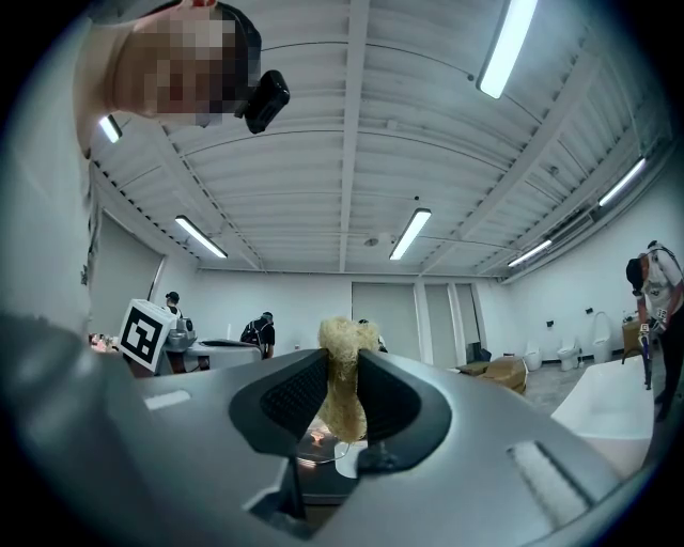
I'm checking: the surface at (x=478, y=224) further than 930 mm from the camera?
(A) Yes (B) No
A
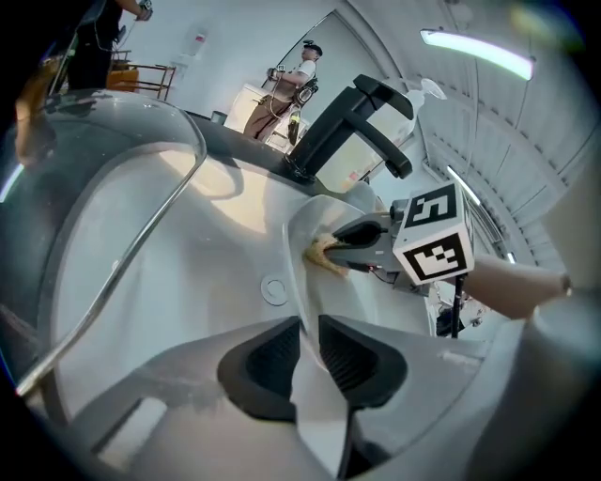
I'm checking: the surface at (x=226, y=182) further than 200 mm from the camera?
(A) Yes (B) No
B
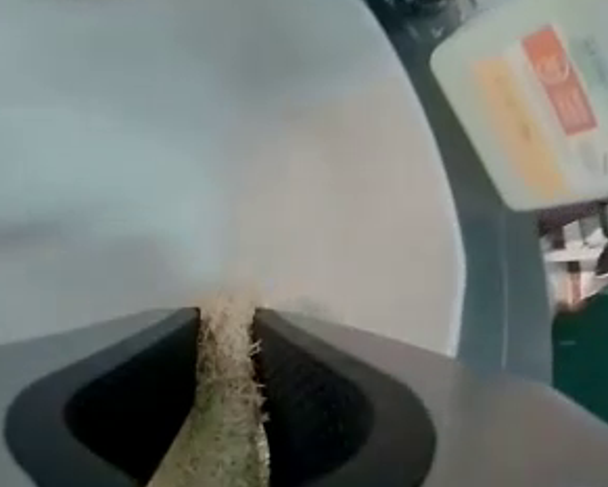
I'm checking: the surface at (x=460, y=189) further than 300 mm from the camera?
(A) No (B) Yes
A
